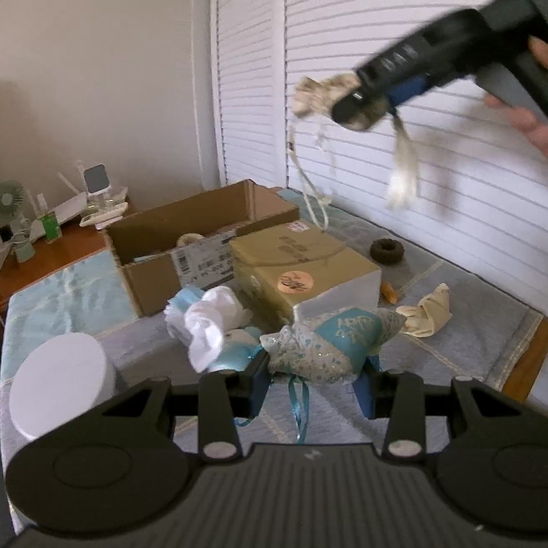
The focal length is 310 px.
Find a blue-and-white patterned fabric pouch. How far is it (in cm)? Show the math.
Pixel: (323, 349)
Edge pixels: (328, 313), (349, 383)
Size in pixels = √((349 − 328)² + (383 − 313)²) = 73 px
True size ≈ 3.2 cm
Depth = focal length × true size / size in pixels = 310 × 3.2 / 73 = 13.6 cm
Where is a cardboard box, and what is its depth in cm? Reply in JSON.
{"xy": [155, 271], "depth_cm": 29.0}
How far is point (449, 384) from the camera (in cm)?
24.2
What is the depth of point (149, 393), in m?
0.08
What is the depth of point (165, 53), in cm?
70.6
